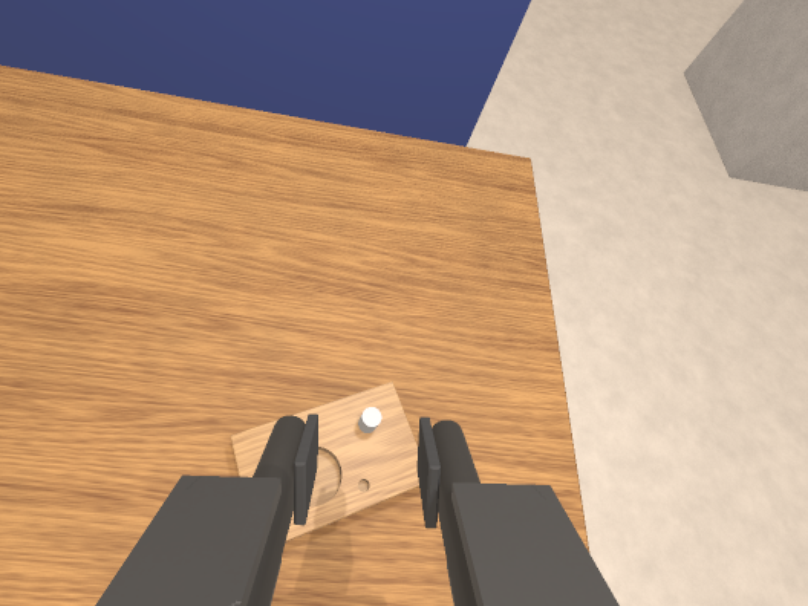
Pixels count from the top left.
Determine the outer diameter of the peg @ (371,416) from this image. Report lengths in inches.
About 0.4 in

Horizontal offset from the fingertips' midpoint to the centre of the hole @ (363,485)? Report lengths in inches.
About 0.9 in

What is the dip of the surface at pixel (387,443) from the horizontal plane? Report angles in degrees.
About 0 deg

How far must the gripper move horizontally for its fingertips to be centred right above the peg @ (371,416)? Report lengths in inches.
About 1.8 in

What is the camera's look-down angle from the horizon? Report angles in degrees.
About 60 deg

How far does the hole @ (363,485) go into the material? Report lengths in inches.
About 0.2 in

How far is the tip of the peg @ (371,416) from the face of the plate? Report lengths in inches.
About 0.7 in

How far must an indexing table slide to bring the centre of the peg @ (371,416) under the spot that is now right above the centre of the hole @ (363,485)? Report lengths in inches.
About 1.3 in

